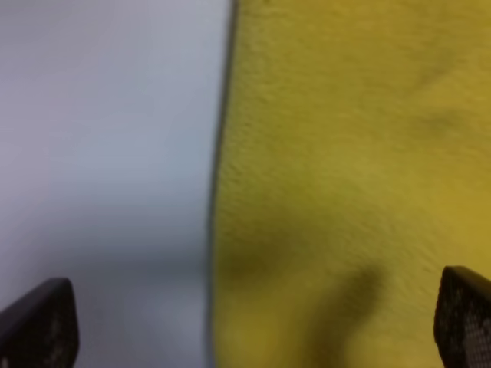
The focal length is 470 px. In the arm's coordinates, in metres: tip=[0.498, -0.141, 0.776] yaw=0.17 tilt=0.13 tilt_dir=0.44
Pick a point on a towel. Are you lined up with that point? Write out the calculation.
Towel: pixel (345, 175)
Going straight down, the gripper lands at: (239, 241)
Error right in the image ~ 0.033 m
Error up in the image ~ 0.022 m
Image right, in the arm's axes = (cos(yaw), sin(yaw)) = (cos(0.17), sin(0.17)) = (0.986, 0.169)
Image up, in the arm's axes = (-sin(yaw), cos(yaw)) = (-0.169, 0.986)
Move = error right * image right + error up * image up = 0.033 * (0.986, 0.169) + 0.022 * (-0.169, 0.986) = (0.029, 0.027) m
Goal = tip + move = (0.498, -0.141) + (0.029, 0.027) = (0.527, -0.114) m
Distance to move = sqrt(0.029**2 + 0.027**2) = 0.040 m
Lined up (within 0.02 m)? 0.040 >= 0.02, so no
